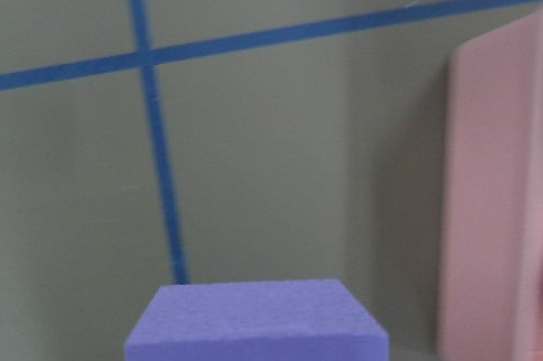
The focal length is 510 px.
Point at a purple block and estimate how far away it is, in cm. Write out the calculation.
Pixel: (252, 354)
Opposite edges: (125, 353), (387, 353)
Size in the image = 387 - 125 = 262 px
True size ≈ 5.3 cm
Depth = focal length * true size / size in the image = 510 * 5.3 / 262 = 10.3 cm
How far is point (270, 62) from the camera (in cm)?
33.7
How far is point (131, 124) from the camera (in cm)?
33.7
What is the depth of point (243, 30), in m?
0.33
